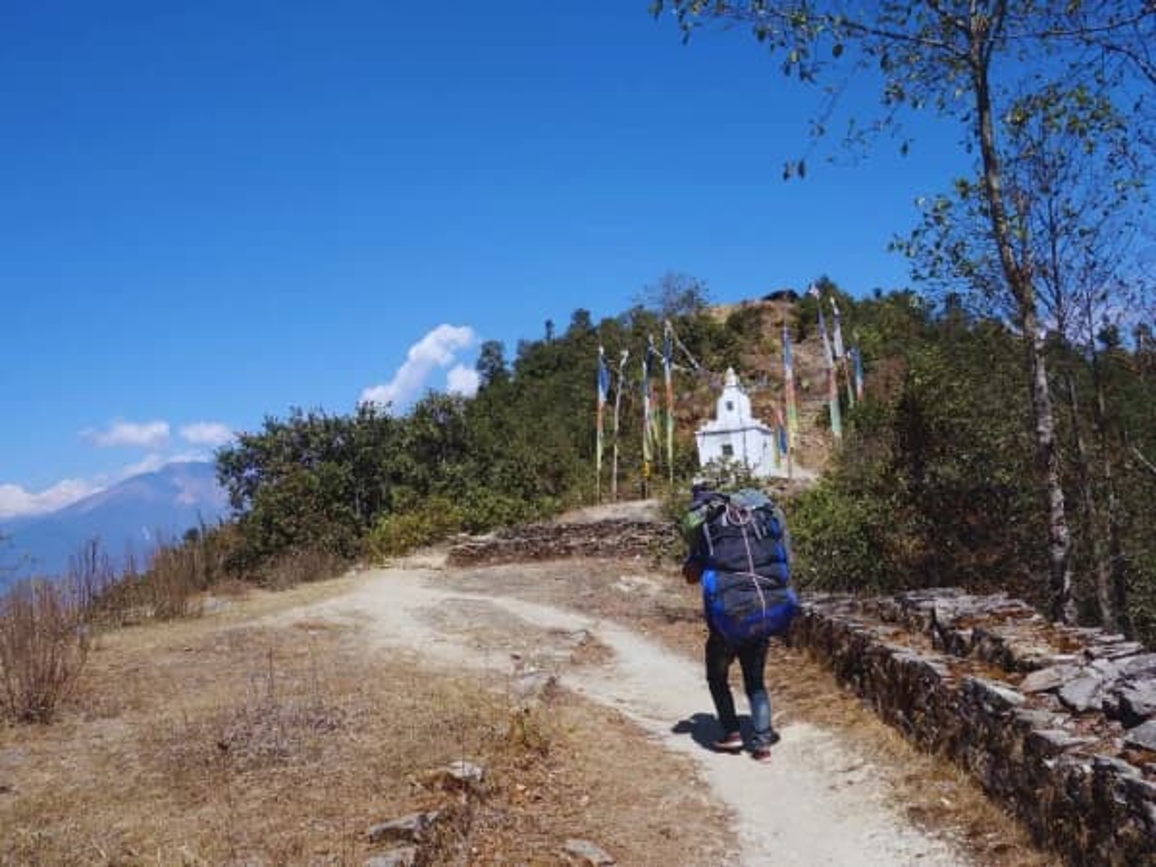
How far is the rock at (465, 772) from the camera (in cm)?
573.4
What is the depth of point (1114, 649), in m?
6.219
